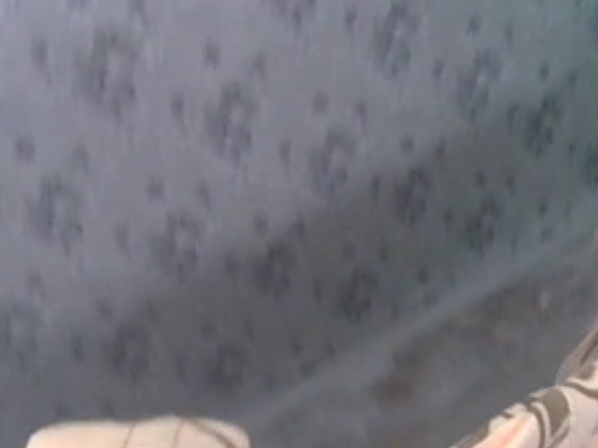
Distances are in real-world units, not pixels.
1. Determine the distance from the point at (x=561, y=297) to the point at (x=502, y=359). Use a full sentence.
The direct distance between the point at (x=561, y=297) and the point at (x=502, y=359) works out to 74 mm.
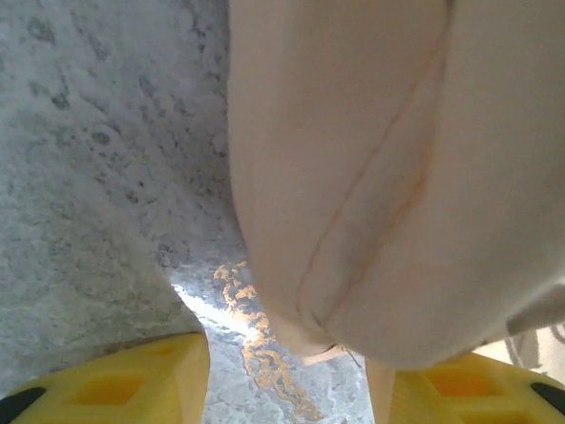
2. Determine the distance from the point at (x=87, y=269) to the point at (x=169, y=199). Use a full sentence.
The direct distance between the point at (x=87, y=269) and the point at (x=169, y=199) works out to 21 mm.
